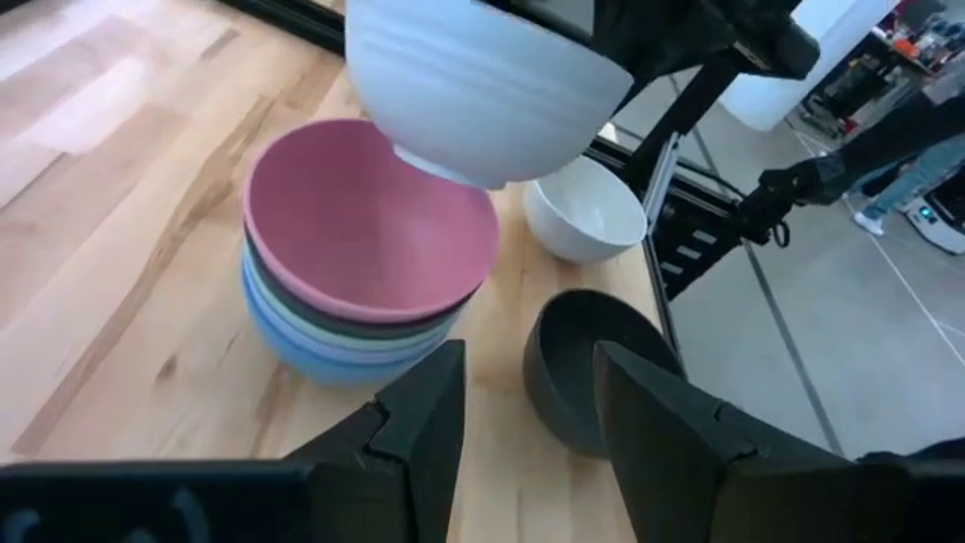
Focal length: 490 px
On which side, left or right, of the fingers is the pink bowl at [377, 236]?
left
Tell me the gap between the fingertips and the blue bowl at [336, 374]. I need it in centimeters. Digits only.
21.8
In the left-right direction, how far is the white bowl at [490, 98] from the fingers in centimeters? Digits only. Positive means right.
-0.9
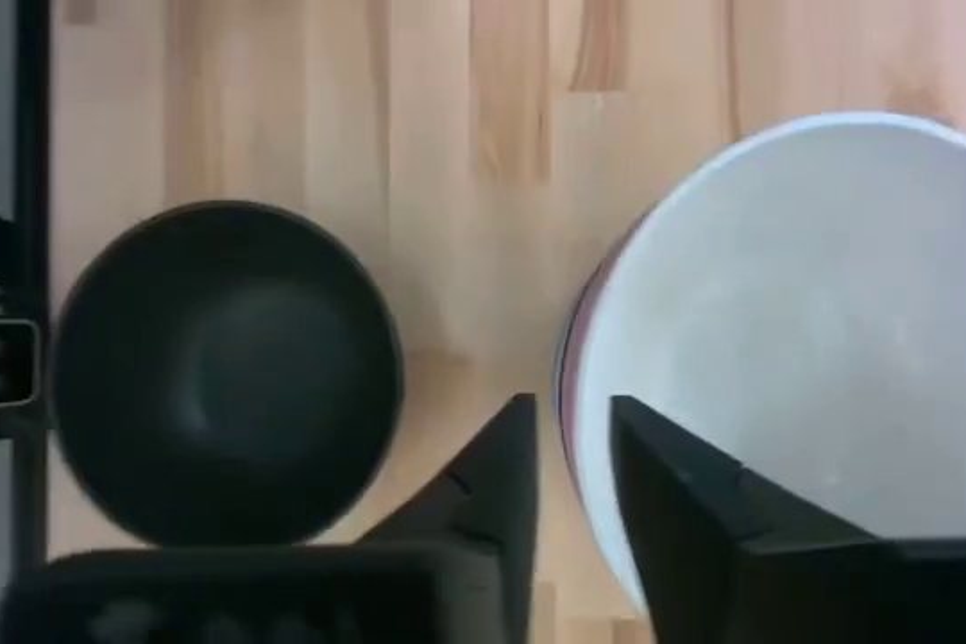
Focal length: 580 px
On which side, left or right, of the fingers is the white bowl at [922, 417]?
right
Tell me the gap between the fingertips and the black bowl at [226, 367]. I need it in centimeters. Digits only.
24.5
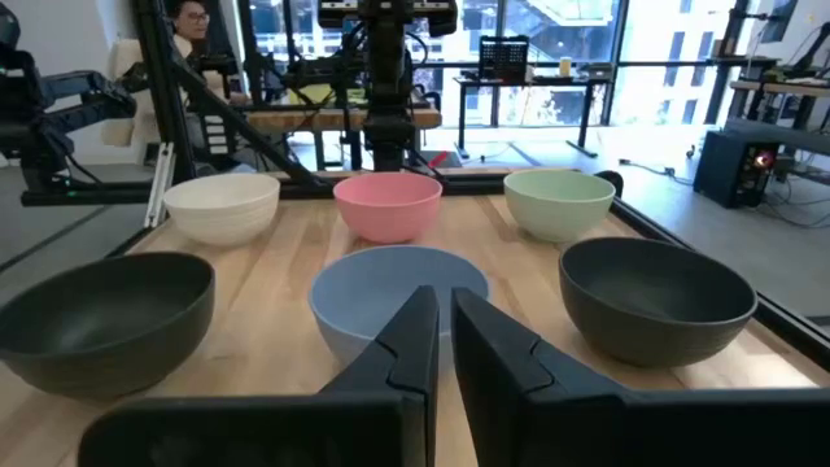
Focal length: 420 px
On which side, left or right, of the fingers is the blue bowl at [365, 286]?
left
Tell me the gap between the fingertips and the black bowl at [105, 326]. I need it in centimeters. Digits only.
38.8
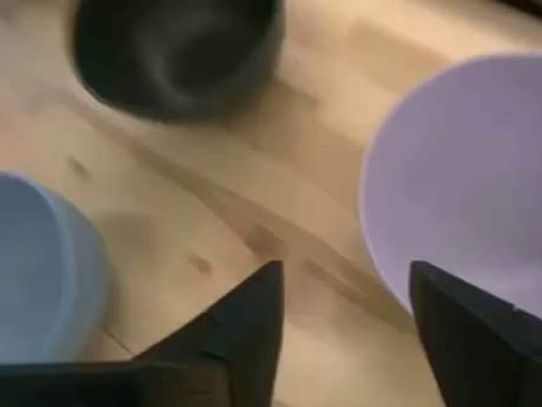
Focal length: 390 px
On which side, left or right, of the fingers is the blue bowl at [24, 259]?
left
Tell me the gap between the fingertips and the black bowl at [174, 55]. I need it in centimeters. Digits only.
26.6
